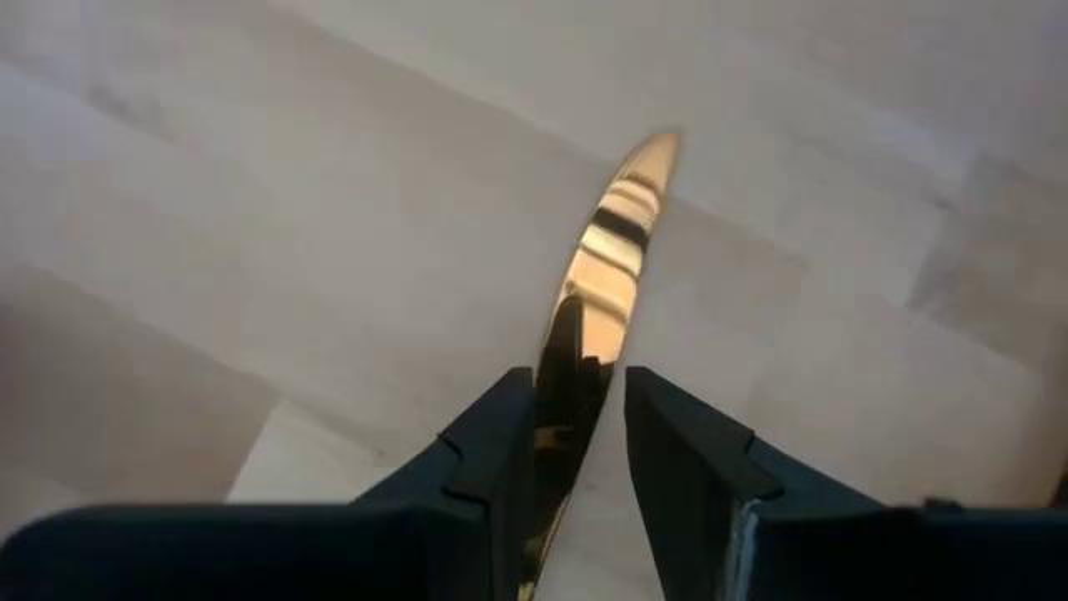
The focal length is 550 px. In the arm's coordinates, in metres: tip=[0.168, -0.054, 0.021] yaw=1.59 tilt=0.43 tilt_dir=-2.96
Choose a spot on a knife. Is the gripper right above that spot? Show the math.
Knife: at (603, 286)
Going straight down, the gripper lands at: (584, 380)
Gap right in the picture: about 0.005 m
Gap up in the picture: about 0.024 m
Picture right, in the arm's axes = (cos(yaw), sin(yaw)) = (cos(1.59), sin(1.59)) = (-0.019, 1.000)
Picture up, in the arm's axes = (-sin(yaw), cos(yaw)) = (-1.000, -0.019)
Move = gap right * picture right + gap up * picture up = 0.005 * (-0.019, 1.000) + 0.024 * (-1.000, -0.019) = (-0.024, 0.005) m
Target = tip + move = (0.168, -0.054) + (-0.024, 0.005) = (0.144, -0.049) m
Distance to move = sqrt((-0.024)^2 + 0.005^2) = 0.025 m
Lined up (within 0.02 m)? 0.025 >= 0.02, so no
